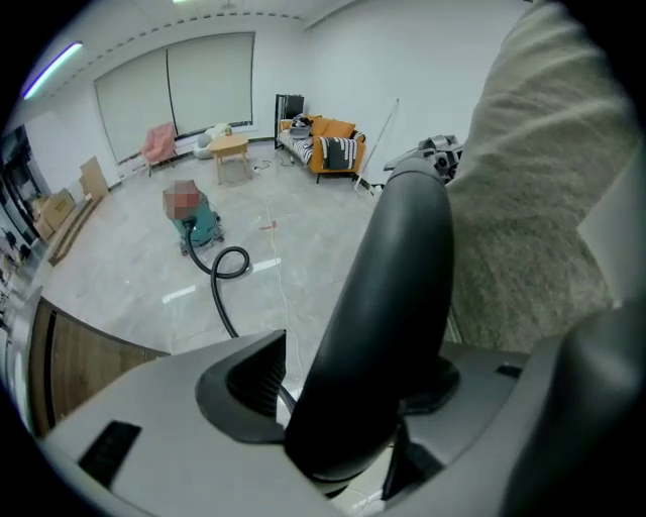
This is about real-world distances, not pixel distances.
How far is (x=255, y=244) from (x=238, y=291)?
402 millimetres

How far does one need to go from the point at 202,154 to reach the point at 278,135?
1.488 m

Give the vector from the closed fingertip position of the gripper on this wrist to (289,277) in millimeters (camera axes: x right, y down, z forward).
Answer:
(-256, 75, 893)

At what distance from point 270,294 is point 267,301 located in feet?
0.159

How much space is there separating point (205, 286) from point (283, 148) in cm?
295.2

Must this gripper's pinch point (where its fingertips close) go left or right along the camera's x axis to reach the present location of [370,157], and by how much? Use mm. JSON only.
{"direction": "right", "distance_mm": 539}

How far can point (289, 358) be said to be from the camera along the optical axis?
698 mm

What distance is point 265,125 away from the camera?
2.728 meters

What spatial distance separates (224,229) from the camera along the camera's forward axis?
119.7 centimetres

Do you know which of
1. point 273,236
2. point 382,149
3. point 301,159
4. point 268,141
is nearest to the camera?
point 273,236

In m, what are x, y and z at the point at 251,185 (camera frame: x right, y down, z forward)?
(-0.914, -0.898, 1.668)

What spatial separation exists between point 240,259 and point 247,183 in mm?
1204

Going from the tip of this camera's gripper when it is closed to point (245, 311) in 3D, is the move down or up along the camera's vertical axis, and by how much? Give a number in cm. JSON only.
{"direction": "down", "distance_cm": 26.5}

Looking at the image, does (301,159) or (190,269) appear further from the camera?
(301,159)

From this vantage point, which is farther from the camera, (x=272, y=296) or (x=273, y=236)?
(x=273, y=236)

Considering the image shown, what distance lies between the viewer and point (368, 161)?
167.9 cm

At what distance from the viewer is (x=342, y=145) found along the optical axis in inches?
59.79

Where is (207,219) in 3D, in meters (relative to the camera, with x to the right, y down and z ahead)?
(-0.919, -0.298, 0.990)

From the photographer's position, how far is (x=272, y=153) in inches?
94.28

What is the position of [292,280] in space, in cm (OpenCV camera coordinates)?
(-22.5, 14.7, 99.4)

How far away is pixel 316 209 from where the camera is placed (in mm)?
1492

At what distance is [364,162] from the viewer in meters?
1.745

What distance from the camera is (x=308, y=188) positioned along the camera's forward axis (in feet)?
5.674

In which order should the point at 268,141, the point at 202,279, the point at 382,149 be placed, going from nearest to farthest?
the point at 202,279 < the point at 382,149 < the point at 268,141

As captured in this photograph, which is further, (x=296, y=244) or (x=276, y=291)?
(x=296, y=244)

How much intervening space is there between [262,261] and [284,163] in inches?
74.53

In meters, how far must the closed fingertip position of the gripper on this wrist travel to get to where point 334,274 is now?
0.952
